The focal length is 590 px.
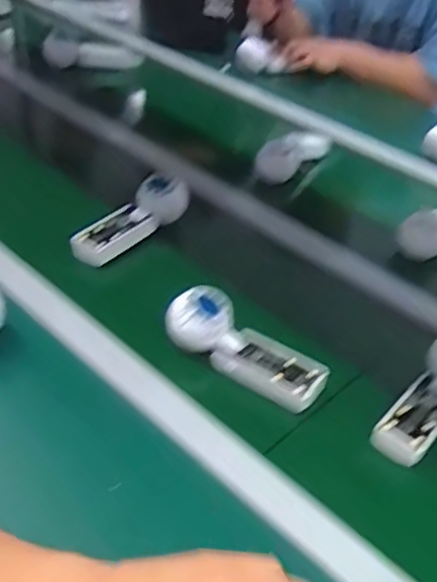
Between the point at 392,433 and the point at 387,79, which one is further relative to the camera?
the point at 387,79

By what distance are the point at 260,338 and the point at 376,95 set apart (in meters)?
0.942

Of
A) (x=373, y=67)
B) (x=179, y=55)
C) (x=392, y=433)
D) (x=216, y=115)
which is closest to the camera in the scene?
(x=392, y=433)

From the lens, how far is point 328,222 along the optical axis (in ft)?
4.613

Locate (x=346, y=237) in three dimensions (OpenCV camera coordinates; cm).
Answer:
(30.7, -12.4, 142.8)

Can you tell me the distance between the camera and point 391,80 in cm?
133.0

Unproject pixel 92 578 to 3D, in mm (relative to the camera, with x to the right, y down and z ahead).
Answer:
(-60, 137, 271)

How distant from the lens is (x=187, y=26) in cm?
143.7

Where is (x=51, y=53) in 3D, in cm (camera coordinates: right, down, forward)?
(-32.5, -45.9, 120.6)

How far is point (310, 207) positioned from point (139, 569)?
1.175 m

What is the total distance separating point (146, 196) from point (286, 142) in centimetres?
29.5

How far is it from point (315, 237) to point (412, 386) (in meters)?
0.877

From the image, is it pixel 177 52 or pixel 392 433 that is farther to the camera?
pixel 177 52

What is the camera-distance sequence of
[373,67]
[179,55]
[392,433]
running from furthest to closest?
[179,55] > [373,67] > [392,433]

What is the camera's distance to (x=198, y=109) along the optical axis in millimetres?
1600

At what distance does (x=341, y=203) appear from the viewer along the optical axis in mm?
1370

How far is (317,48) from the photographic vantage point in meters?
1.324

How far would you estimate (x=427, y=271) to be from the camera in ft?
2.873

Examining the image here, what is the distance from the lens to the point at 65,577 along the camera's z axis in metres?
0.273

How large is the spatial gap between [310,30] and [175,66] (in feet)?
1.213

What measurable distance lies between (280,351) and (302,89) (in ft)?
3.098

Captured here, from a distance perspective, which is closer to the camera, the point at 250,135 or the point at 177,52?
the point at 177,52

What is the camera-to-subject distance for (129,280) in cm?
75.4
